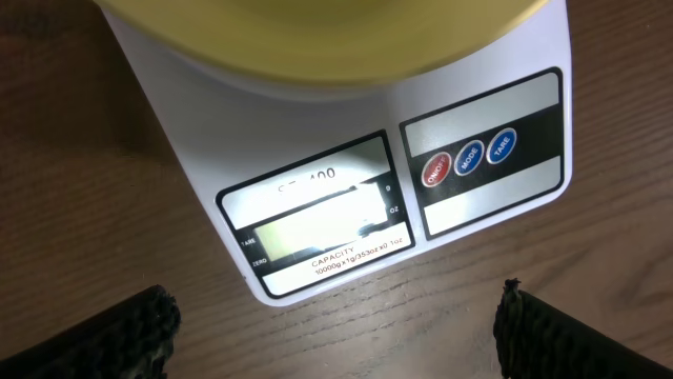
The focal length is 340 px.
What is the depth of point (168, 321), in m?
0.097
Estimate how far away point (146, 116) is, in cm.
13.4
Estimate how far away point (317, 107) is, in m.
0.119
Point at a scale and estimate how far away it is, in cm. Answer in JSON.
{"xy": [342, 183], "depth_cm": 13.3}
